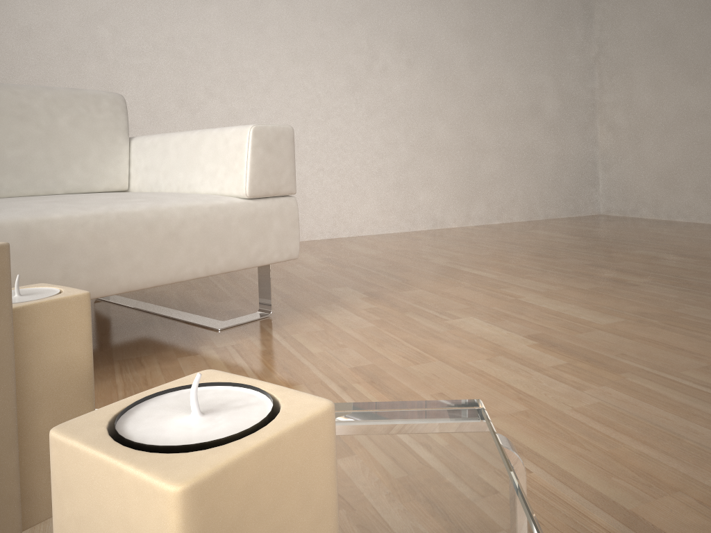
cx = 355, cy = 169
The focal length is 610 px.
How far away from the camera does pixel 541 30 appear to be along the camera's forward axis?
4.35m

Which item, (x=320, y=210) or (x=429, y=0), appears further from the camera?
(x=429, y=0)

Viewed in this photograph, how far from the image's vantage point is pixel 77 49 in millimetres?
3137

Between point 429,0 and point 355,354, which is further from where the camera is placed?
point 429,0

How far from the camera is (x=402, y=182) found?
12.8ft

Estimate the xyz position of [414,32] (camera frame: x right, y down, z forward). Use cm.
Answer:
(38, -89, 393)

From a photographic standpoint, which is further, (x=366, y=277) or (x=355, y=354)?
(x=366, y=277)

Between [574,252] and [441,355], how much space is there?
65.1 inches

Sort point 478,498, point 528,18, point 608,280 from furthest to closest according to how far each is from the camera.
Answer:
point 528,18 > point 608,280 > point 478,498

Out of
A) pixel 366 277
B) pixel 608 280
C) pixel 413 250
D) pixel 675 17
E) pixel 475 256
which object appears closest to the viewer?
pixel 608 280

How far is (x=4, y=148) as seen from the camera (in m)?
1.75

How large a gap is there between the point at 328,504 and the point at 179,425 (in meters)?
0.06

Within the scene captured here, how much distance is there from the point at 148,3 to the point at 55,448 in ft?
11.1

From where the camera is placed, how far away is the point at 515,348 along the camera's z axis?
1474 mm

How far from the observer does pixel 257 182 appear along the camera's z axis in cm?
165

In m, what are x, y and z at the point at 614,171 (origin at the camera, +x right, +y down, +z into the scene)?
(1.89, 0.01, 4.44)

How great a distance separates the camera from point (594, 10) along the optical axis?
455 centimetres

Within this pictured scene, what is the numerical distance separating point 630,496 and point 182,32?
10.1 ft

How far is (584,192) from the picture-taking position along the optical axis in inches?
177

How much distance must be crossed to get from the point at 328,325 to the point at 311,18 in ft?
7.70

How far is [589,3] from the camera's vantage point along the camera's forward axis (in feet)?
14.9

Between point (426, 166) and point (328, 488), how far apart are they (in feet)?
12.5

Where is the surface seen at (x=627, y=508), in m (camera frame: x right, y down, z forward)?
(0.36, 0.44, 0.80)
